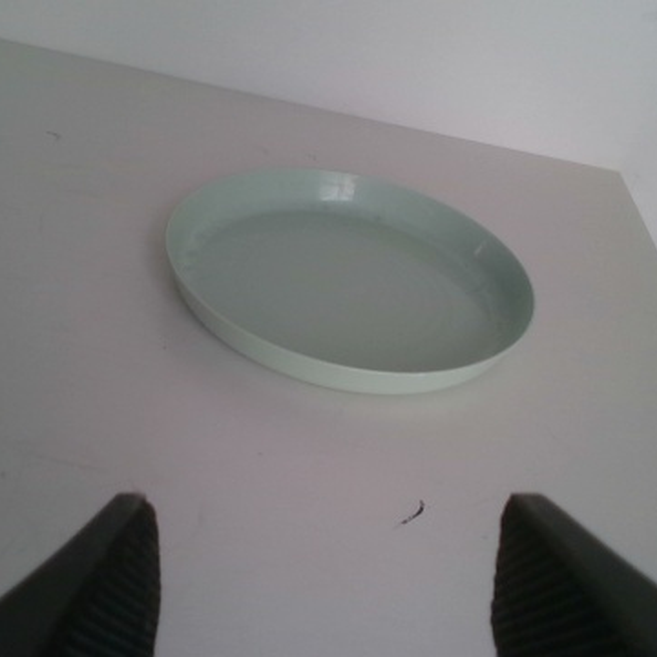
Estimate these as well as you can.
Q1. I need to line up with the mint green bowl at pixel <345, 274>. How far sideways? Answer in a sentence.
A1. The horizontal offset in the image from the tool tip to the mint green bowl at pixel <345, 274> is 2.3 centimetres to the right.

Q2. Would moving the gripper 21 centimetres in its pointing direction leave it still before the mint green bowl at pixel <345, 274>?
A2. yes

